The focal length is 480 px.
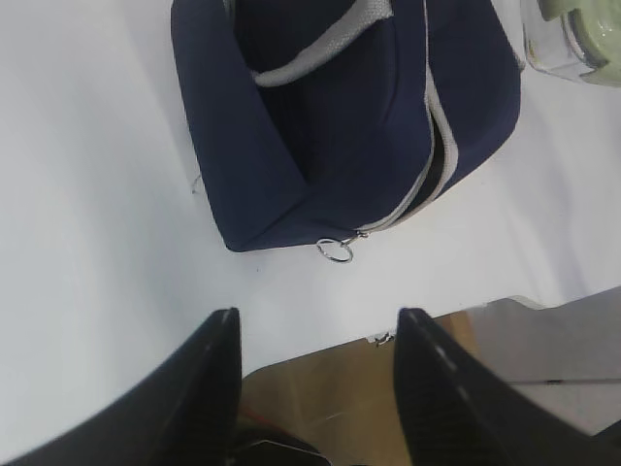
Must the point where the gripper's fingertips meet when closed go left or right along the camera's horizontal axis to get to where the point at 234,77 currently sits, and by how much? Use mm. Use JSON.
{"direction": "left", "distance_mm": 52}

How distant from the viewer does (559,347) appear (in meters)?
1.311

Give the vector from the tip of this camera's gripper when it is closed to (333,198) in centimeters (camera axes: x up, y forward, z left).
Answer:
(4.3, 17.6, -1.2)

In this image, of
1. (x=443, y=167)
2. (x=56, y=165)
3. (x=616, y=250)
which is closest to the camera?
(x=443, y=167)

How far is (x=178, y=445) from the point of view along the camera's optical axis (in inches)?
2.62

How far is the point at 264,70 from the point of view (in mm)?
320

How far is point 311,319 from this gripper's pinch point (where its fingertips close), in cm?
29.0

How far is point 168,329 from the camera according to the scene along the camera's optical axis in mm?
347

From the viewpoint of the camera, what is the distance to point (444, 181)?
287mm

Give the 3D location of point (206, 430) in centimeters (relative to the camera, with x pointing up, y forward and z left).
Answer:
(-3.8, 8.5, 1.8)

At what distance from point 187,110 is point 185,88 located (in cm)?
1.7

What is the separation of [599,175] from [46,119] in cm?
70.2

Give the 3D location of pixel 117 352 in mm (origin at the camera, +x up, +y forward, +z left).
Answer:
(-92, 327, 131)

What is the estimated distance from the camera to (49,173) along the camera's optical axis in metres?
0.340

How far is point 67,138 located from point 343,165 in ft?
0.698

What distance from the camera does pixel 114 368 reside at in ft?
1.063

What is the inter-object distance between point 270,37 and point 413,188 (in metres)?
0.136

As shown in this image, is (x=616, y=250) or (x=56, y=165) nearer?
(x=56, y=165)

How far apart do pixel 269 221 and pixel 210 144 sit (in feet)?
0.264

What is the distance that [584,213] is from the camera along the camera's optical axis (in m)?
0.650

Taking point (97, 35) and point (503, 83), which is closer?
point (503, 83)

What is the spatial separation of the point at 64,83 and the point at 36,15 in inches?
2.40

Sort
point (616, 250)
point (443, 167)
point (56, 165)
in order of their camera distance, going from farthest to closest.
point (616, 250)
point (56, 165)
point (443, 167)

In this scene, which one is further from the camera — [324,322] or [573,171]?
[573,171]

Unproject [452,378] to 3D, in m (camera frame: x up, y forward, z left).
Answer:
(-0.028, 0.085, -0.025)

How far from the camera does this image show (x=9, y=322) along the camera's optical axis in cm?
30.2

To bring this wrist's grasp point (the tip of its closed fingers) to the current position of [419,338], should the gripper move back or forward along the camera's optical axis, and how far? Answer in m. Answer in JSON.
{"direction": "back", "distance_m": 0.021}
